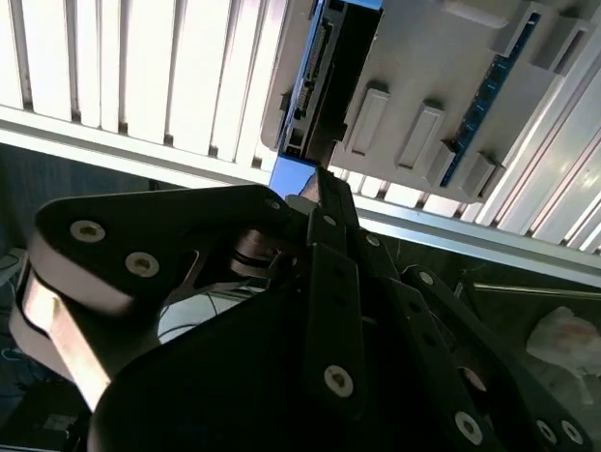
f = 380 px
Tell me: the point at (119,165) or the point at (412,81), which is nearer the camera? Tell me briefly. The point at (412,81) is closest.
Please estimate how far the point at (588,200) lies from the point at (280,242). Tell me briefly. Somewhere around 14.5 inches.
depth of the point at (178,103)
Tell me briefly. Roughly 12.3 inches from the viewpoint.
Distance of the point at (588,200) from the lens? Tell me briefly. 13.8 inches.
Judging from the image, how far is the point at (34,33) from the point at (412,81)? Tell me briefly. Just about 11.3 inches.
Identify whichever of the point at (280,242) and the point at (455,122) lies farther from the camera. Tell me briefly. The point at (455,122) is further away.
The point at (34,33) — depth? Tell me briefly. 11.1 inches from the camera.
